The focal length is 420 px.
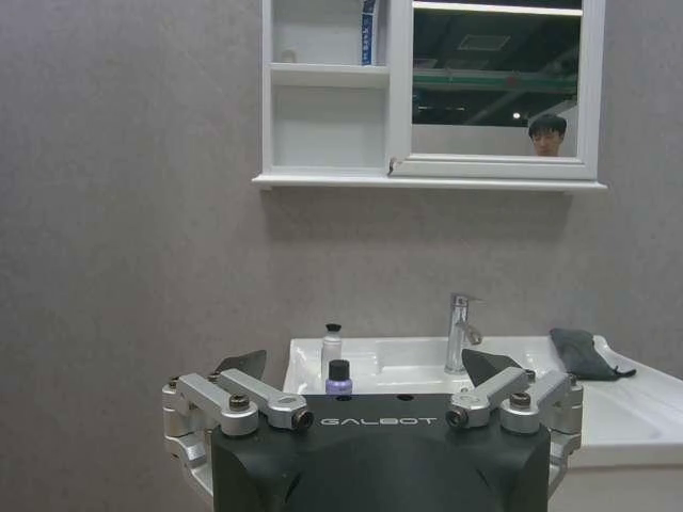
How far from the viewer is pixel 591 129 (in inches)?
35.99

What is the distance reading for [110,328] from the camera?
991 mm

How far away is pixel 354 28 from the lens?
96.7 centimetres

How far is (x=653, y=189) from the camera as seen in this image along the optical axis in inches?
41.01

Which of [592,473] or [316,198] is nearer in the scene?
[592,473]

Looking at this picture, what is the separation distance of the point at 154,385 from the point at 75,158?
56.8 centimetres

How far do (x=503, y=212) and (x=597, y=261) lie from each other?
0.915 ft

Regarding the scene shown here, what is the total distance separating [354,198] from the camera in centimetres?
100.3

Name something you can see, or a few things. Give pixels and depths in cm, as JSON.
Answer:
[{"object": "white bottle", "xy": [332, 347], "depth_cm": 80.7}, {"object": "cabinet", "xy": [326, 128], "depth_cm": 98.8}, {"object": "black towel", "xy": [581, 353], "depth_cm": 95.5}, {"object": "small purple bottle", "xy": [338, 377], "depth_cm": 65.9}]

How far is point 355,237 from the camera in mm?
1010

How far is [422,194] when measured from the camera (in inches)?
39.82

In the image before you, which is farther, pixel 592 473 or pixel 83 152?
pixel 83 152

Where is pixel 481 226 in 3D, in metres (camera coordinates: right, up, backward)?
(0.338, 0.082, -1.026)

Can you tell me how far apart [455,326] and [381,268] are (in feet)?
0.725

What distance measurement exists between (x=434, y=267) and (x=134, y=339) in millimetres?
752

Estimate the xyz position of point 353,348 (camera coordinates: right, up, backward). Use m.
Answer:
(0.022, -0.211, -0.993)

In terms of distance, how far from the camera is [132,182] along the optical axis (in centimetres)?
96.7

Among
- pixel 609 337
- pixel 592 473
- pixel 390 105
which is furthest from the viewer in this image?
pixel 609 337
